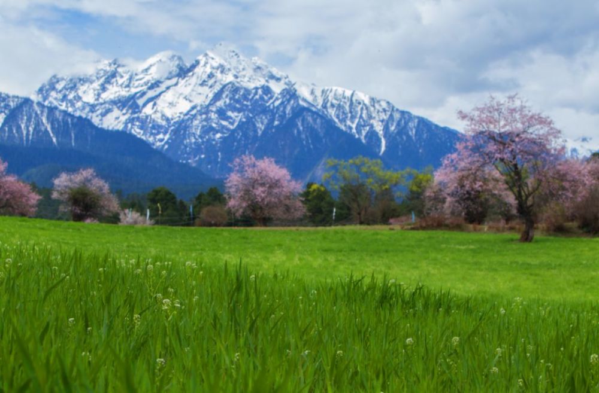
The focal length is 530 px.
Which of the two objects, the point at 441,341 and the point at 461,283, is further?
the point at 461,283

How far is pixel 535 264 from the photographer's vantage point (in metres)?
25.5

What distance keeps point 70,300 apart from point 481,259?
2697 cm

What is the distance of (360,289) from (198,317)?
2.45m

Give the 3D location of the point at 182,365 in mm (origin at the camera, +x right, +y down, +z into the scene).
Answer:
(-476, 693, 2158)

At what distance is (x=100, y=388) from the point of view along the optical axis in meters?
1.56

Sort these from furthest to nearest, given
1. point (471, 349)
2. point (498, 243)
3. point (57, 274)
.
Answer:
point (498, 243), point (57, 274), point (471, 349)

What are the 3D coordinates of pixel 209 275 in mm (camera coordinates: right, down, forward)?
(-888, 784, 5234)

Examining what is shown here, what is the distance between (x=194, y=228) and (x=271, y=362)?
136 ft

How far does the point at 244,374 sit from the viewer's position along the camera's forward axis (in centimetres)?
179

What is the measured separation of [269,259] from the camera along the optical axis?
23109 millimetres

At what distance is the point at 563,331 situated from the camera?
3752 mm

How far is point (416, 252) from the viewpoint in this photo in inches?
1206

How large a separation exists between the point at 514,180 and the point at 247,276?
37.0 metres

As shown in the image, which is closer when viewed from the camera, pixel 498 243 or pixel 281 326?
pixel 281 326

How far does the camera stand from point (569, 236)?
46.3 meters

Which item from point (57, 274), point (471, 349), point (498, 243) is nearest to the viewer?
point (471, 349)

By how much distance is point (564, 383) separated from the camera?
239cm

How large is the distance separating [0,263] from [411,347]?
12.6 feet

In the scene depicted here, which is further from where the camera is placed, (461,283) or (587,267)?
(587,267)

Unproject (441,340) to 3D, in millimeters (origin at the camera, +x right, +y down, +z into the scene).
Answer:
(876, 892, 3264)

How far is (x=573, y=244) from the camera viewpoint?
3478 centimetres

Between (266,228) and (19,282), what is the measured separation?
155 feet
